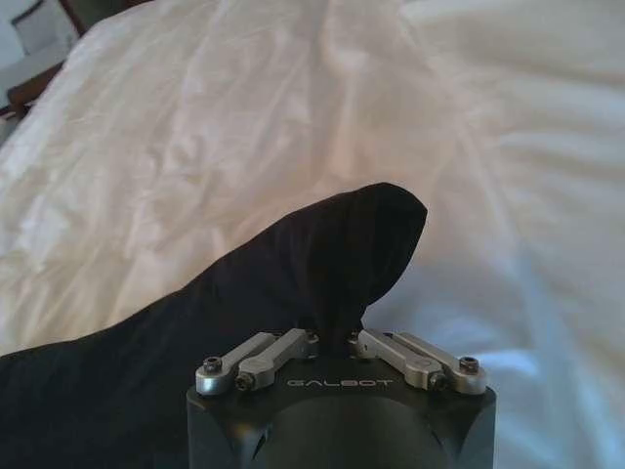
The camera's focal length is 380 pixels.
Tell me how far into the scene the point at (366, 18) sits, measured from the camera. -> 578 mm
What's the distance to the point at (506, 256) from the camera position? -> 263 mm
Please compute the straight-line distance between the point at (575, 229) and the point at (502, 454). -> 130 mm
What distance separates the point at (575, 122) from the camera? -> 243 mm
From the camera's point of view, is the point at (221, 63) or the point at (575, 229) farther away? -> The point at (221, 63)
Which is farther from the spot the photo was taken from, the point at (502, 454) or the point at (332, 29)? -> The point at (332, 29)
